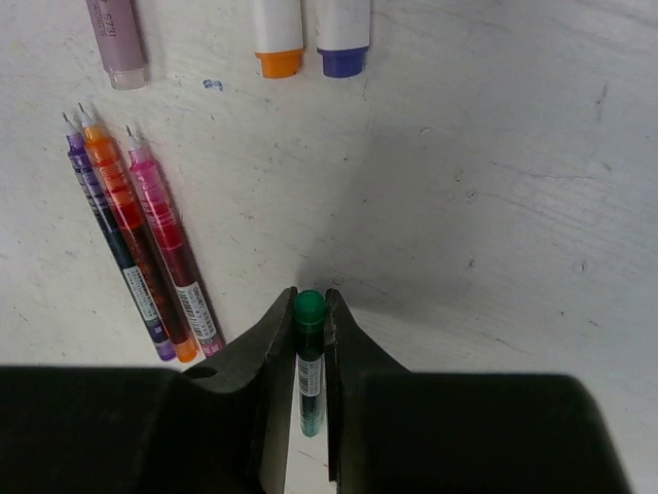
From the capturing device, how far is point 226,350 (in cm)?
8.8

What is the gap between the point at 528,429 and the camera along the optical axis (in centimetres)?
3.2

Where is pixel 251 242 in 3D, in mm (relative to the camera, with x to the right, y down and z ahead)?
(-29, -4, 152)

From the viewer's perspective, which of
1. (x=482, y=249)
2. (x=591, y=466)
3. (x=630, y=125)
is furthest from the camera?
(x=482, y=249)

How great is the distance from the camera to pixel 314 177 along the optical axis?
12.7 centimetres

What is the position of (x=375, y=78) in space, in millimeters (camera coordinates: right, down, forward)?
(12, -46, 105)

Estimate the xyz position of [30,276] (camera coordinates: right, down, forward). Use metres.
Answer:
(-0.167, 0.013, 0.222)

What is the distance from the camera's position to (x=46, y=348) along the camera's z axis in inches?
10.53

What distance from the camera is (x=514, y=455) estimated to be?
0.031m

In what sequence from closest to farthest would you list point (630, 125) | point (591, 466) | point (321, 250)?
point (591, 466) → point (630, 125) → point (321, 250)

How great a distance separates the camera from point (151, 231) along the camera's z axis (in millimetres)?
165

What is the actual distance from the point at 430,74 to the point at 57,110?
0.136 meters

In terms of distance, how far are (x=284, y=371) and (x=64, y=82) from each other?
0.418 ft

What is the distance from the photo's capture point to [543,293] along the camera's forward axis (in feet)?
0.403

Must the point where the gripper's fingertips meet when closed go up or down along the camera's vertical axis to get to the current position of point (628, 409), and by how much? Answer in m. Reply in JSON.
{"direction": "down", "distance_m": 0.036}

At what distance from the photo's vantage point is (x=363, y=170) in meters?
0.121

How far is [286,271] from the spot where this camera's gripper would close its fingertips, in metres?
0.015

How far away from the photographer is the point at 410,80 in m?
0.103

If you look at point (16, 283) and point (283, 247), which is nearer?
point (283, 247)

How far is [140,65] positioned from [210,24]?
0.088 feet

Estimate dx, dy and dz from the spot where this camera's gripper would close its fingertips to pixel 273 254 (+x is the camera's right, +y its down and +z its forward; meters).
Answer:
(-0.014, -0.016, 0.002)

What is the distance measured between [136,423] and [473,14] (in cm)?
10.2

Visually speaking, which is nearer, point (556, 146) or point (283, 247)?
point (556, 146)

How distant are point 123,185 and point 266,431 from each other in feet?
0.388

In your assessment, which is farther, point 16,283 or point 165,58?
point 16,283

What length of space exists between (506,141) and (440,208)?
26 mm

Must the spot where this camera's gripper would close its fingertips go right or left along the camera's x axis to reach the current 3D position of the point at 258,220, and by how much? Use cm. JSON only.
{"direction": "left", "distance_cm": 1.9}
